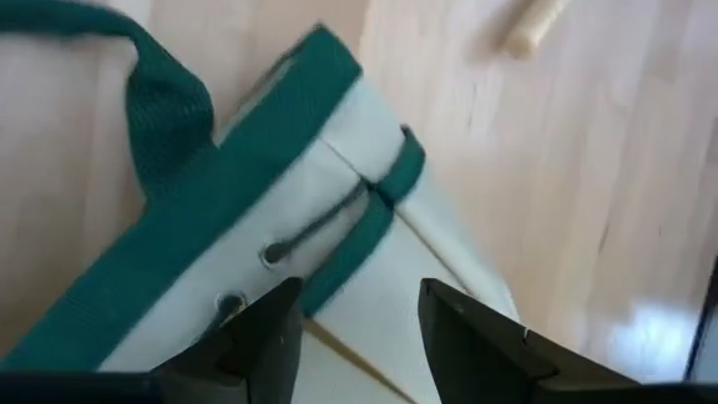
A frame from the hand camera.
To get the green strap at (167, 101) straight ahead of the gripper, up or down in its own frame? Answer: In the gripper frame, pointing straight at the green strap at (167, 101) requires the gripper to move up.
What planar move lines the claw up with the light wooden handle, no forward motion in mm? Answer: The sideways and vertical offset from the gripper's axis to the light wooden handle is 102 mm right and 78 mm up.
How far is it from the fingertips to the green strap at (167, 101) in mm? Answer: The Euclidean distance from the gripper fingertips to the green strap at (167, 101) is 95 mm.
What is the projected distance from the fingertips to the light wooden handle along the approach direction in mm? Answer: Along where the gripper points, the separation between its tips and the light wooden handle is 148 mm.
